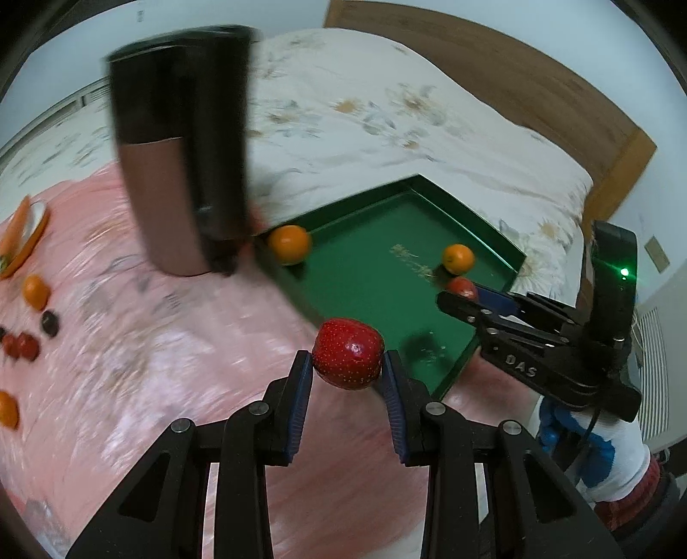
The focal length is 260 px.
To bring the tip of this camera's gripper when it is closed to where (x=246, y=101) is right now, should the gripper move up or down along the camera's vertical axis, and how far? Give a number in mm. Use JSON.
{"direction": "up", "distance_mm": 133}

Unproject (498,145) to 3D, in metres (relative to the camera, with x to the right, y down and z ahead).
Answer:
(0.400, -0.376, 0.526)

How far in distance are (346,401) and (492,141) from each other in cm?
70.7

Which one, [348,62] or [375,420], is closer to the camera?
[375,420]

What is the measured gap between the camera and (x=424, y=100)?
0.568 m

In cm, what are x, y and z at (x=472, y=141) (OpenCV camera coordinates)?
(32.5, -37.9, 53.8)

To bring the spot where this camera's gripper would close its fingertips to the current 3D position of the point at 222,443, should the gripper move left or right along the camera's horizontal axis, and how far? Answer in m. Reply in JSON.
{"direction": "left", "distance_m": 0.034}

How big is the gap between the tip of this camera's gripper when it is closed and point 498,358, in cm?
9.1

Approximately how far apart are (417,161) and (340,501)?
0.531 meters

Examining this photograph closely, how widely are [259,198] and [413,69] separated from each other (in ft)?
2.330

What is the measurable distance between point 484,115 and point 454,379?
783 mm

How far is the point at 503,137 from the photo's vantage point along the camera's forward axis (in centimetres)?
53.9

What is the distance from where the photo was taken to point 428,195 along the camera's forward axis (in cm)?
39.6

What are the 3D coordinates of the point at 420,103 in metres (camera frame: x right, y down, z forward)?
(0.207, -0.508, 0.566)

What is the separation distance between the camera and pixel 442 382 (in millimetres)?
215

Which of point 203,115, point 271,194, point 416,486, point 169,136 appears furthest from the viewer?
point 271,194

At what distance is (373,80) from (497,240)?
580mm

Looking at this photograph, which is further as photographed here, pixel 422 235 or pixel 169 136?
pixel 422 235

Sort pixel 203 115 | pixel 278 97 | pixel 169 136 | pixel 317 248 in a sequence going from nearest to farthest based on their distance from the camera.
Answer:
pixel 203 115
pixel 169 136
pixel 317 248
pixel 278 97

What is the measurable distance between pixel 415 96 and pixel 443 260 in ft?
1.892

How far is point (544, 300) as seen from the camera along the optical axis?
0.184 m

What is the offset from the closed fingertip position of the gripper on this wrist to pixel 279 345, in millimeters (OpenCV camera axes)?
(-53, 10, 75)

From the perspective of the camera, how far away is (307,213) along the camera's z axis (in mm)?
274

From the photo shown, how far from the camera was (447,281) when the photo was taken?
0.296 m

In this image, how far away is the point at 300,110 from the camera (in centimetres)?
51.1

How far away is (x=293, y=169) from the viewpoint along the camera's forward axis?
0.357 metres

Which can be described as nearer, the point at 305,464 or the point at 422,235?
the point at 305,464
